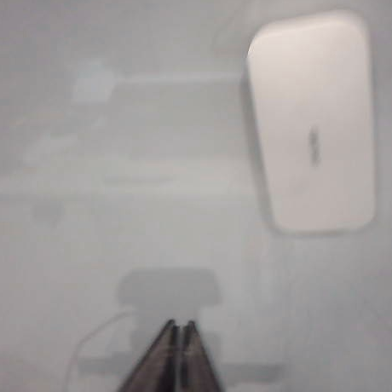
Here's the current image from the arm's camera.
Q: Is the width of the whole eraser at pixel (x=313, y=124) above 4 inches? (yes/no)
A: no
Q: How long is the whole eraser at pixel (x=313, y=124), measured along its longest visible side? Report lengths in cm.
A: It's 13.5 centimeters long.
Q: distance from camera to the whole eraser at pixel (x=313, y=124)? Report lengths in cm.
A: It's about 22.9 centimeters away.
